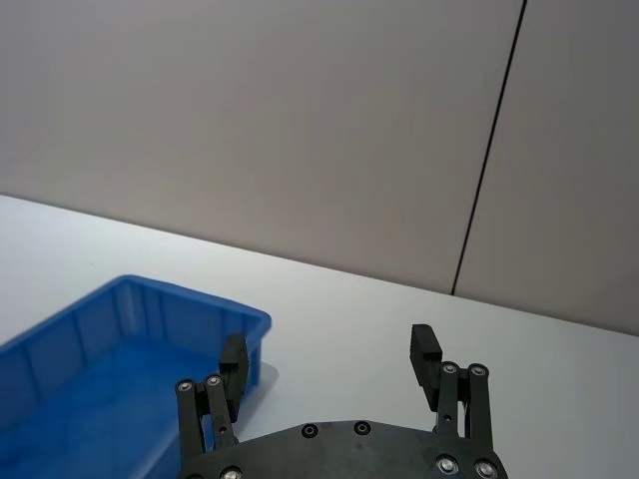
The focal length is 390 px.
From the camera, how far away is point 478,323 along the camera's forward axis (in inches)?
19.82

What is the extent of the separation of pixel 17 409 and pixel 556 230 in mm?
591

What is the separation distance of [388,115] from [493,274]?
0.259 metres

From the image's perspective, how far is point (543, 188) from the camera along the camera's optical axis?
47.6 centimetres

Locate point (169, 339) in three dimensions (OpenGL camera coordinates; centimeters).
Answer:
(-15.9, -10.7, -42.0)

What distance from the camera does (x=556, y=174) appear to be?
1.528ft

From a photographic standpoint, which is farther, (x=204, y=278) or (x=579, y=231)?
(x=204, y=278)

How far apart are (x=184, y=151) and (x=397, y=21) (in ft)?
1.211

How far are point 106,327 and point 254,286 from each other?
199 mm

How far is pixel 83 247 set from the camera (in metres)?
0.622

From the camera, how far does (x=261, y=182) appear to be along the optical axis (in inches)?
23.78

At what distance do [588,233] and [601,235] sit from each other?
0.014m

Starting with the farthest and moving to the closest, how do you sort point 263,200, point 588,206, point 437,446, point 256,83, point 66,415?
point 263,200
point 256,83
point 588,206
point 66,415
point 437,446

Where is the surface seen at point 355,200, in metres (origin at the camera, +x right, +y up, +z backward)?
(0.055, 0.057, -0.565)

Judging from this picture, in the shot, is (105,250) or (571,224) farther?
(105,250)

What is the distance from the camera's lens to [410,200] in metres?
0.538

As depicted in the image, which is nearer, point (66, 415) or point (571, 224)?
point (66, 415)

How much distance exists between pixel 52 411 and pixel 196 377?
12.0 centimetres

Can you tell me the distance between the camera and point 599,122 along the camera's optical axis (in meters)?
0.432

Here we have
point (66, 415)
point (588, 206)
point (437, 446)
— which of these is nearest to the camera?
point (437, 446)

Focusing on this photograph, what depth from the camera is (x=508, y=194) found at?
49.3 centimetres

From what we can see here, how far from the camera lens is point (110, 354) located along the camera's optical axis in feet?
1.311

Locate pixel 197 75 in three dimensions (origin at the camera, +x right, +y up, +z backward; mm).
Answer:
(-176, 241, -572)
